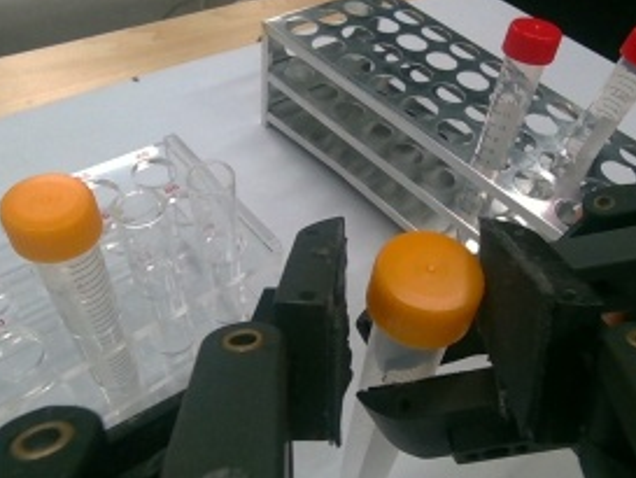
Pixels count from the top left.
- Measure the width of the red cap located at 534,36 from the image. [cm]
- 2.0 cm
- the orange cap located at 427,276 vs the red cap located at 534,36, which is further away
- The red cap
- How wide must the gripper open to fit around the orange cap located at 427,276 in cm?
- 1.8 cm
